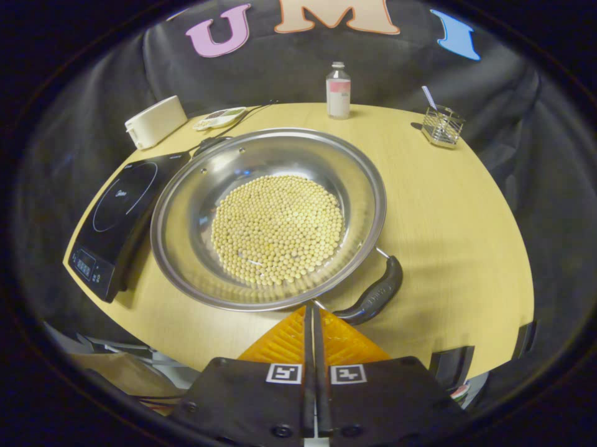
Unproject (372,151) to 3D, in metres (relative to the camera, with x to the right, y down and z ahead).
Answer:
(0.148, -0.167, 0.363)

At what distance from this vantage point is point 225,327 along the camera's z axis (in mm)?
185

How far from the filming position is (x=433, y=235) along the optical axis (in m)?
0.22

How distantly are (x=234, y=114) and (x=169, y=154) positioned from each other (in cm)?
32.4

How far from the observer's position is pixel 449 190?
0.27 m

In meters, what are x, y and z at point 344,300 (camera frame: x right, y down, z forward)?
(0.048, 0.092, 0.193)

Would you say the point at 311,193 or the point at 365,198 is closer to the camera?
the point at 365,198

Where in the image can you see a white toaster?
(154, 121)

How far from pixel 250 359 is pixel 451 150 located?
0.55 meters

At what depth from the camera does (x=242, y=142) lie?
28.2 centimetres

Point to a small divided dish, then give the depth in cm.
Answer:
[220,118], 55.7 cm

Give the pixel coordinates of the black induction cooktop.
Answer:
(117, 213)

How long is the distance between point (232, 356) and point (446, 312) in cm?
24.1

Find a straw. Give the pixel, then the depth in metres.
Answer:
(430,98), 0.331 metres

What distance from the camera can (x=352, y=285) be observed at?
0.665ft

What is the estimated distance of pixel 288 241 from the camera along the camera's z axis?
9.60 inches

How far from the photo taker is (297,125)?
47.7 cm

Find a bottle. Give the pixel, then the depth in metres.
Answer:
(337, 89), 0.396 metres

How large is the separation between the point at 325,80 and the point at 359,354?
0.76 m

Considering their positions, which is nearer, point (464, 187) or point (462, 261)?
point (462, 261)

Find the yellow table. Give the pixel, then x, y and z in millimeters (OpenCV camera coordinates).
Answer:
[451,210], at (234, -25, 243)

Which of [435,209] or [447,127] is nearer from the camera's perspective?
[435,209]

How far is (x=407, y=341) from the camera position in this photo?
0.15m
